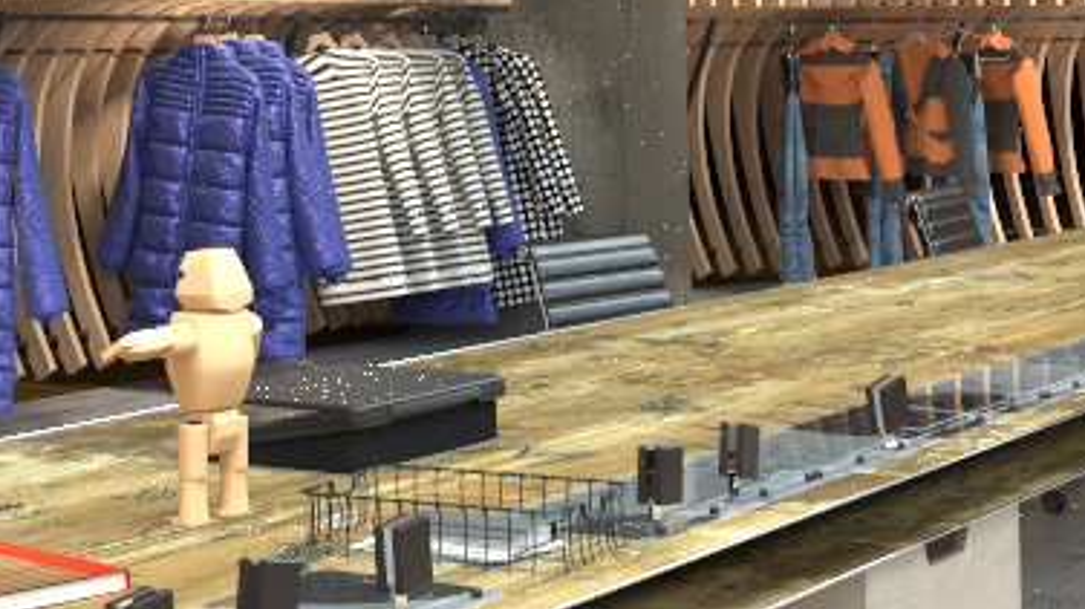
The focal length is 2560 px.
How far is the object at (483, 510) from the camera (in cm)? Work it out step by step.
Opposite edges: (307, 510), (638, 527)
Actual size: about 34.5 cm
Size in the image = sqrt((638 - 307)^2 + (527 - 510)^2) = 331 px
Distance = focal length * actual size / size in the image = 2560 * 34.5 / 331 = 266.8 cm
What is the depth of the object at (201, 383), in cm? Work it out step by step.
Opposite edges: (226, 248), (182, 525)
Actual size: about 31.0 cm
Size in the image = sqrt((226 - 182)^2 + (525 - 248)^2) = 280 px
Distance = focal length * actual size / size in the image = 2560 * 31.0 / 280 = 283.4 cm
